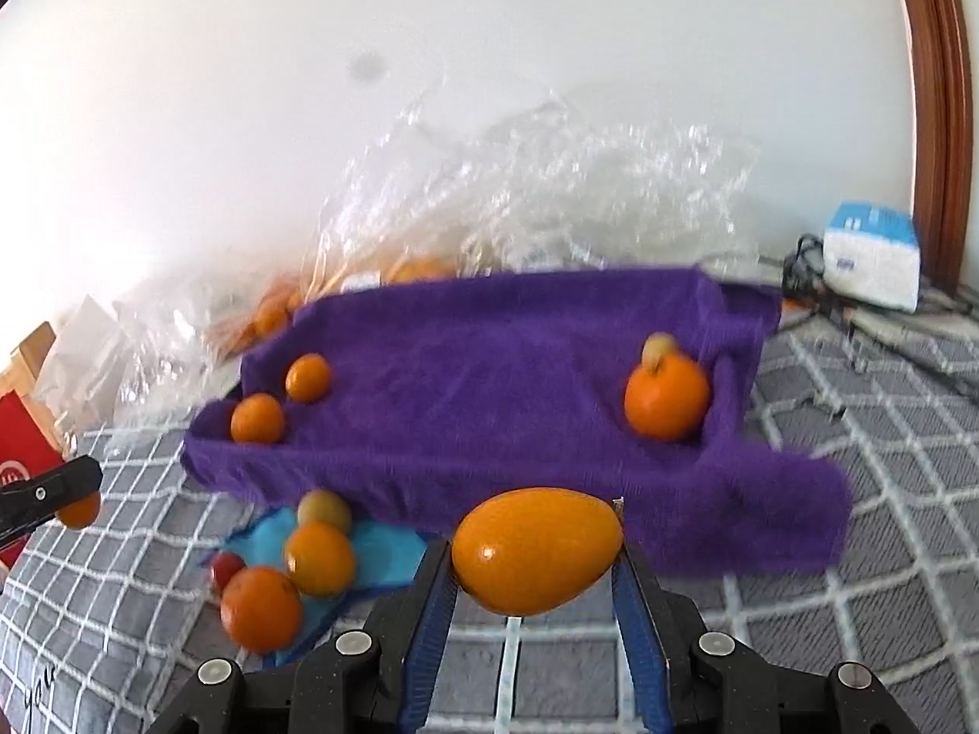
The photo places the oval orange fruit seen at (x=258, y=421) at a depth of 10.8 inches.
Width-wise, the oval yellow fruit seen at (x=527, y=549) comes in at 1.6 inches.
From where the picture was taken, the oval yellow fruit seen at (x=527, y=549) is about 4.0 inches away.
